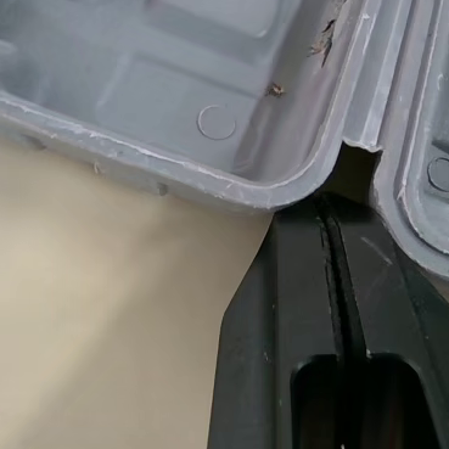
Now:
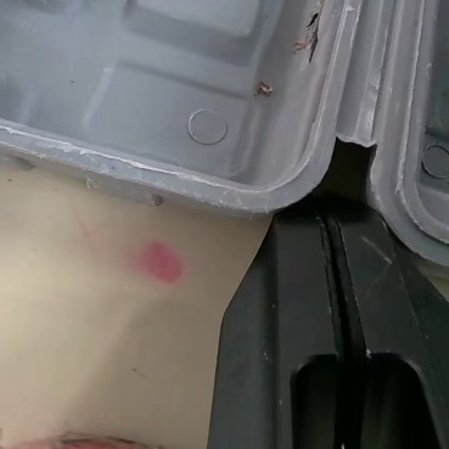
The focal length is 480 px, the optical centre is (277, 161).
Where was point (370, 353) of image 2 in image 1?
on the gripper
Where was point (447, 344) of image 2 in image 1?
on the gripper
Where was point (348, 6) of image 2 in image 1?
moved
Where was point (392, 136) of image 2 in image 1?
moved
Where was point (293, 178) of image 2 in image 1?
moved
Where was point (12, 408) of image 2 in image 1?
out of view
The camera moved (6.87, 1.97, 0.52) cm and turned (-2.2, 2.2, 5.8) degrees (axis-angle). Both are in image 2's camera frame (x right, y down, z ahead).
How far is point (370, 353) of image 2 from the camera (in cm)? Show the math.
Same point in image 1: it moves with the camera, so can't triangulate
Depth by eye: about 5.6 cm
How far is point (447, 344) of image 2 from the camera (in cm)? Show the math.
Same point in image 1: it moves with the camera, so can't triangulate
Depth by eye: about 6.2 cm
